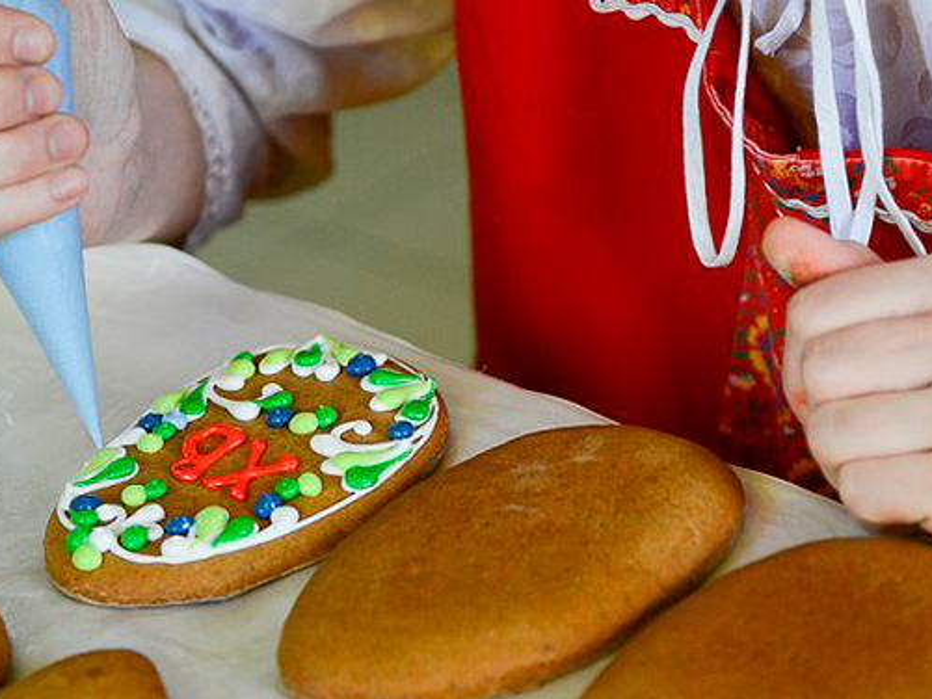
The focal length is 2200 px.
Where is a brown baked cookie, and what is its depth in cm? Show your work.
Position in the image: (510, 571)
Edge pixels: (283, 668), (733, 474)
Span in pixels = √((733 - 283)² + (668 - 474)²) = 490 px
True span ≈ 12.0 cm
Depth = focal length · true span / span in pixels = 2200 · 12.0 / 490 = 53.9 cm
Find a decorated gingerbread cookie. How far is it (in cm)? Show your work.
Position in the image: (246, 474)
Edge pixels: (49, 567), (432, 385)
Span in pixels = √((432 - 49)² + (567 - 385)²) = 424 px
True span ≈ 11.4 cm
Depth = focal length · true span / span in pixels = 2200 · 11.4 / 424 = 59.2 cm
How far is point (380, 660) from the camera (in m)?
0.52
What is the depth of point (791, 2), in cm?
63.7
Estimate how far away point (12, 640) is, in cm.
56.2
